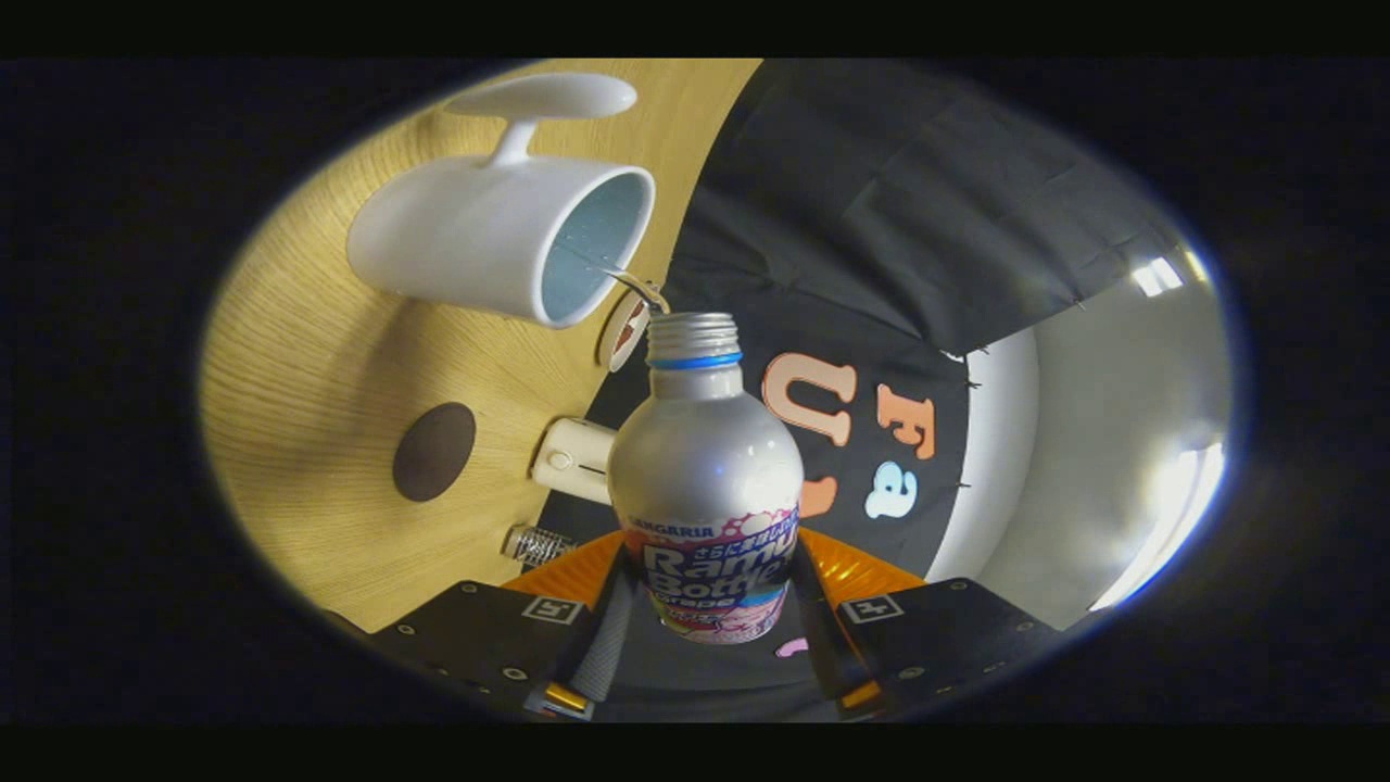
Q: What is the depth value of the white mug at column 480, row 235 in inches? Number only.
A: 2.9
Q: Teleop here, how wide is the silver aluminium bottle at column 707, row 457 so I can set the jaws in inches? Number only.
A: 2.3
Q: Give the depth of the silver aluminium bottle at column 707, row 457 relative to the camera. (Unit: inches) Number only.
A: 3.7
